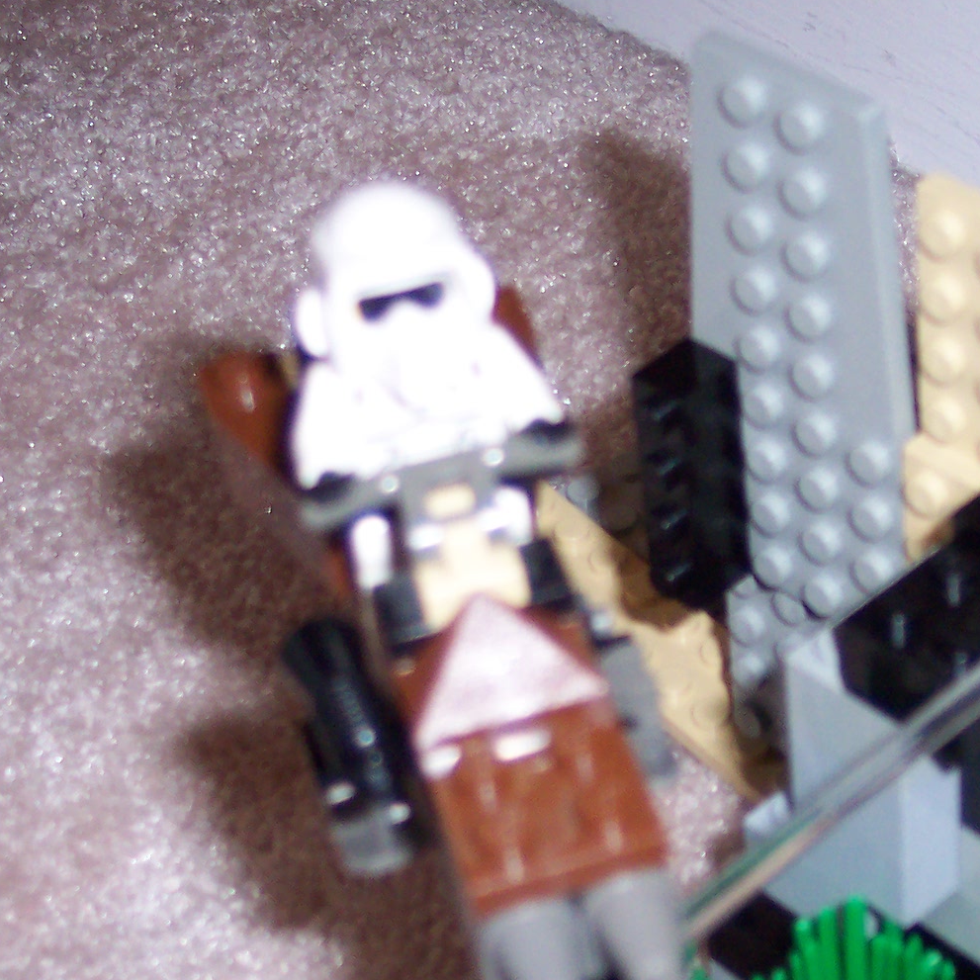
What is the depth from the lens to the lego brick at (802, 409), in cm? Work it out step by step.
Edges: (704, 35), (765, 676)
Actual size across the view ~ 7.2 cm
Size in the image = sqrt((765 - 704)**2 + (676 - 35)**2) = 644 px
Focal length ~ 2790 px
Distance from the camera = focal length * actual size / size in the image = 2790 * 7.2 / 644 = 31.2 cm
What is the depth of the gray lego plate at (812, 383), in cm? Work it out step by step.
Edges: (690, 57), (758, 730)
Actual size across the view ~ 7.6 cm
Size in the image = sqrt((758 - 690)**2 + (730 - 57)**2) = 676 px
Distance from the camera = focal length * actual size / size in the image = 2790 * 7.6 / 676 = 31.4 cm
